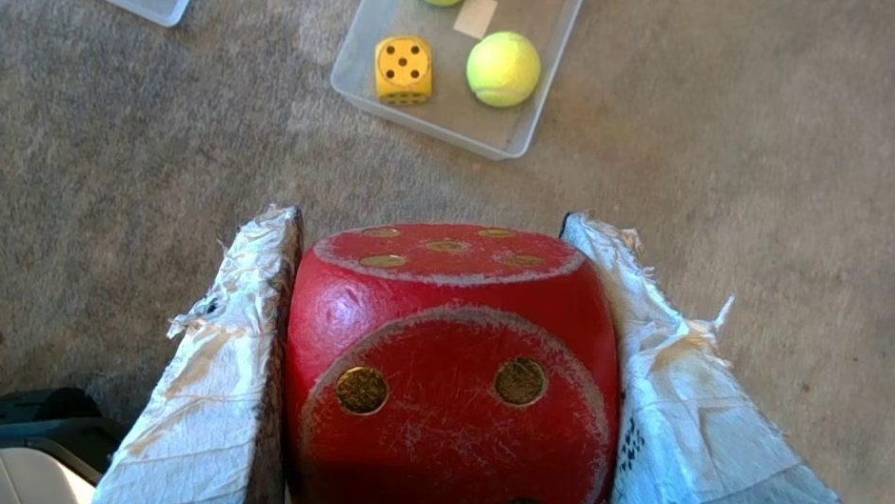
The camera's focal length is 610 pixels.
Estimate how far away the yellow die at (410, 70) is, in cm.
55.6
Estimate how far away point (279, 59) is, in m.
0.618
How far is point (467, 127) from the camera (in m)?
0.600
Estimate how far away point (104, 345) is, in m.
0.621
